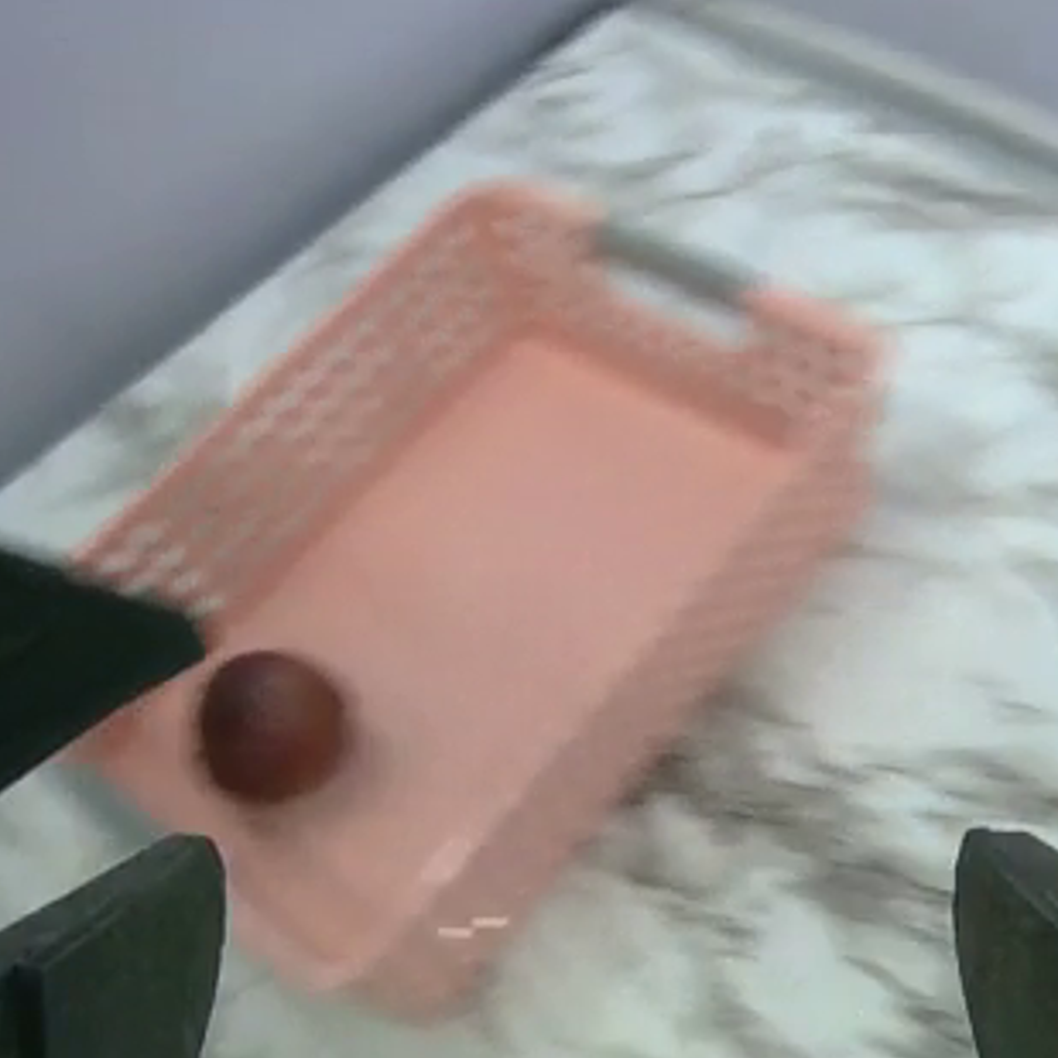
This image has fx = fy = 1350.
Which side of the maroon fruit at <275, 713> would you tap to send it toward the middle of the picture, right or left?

Left.

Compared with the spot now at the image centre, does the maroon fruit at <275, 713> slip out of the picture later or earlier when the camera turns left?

Later.

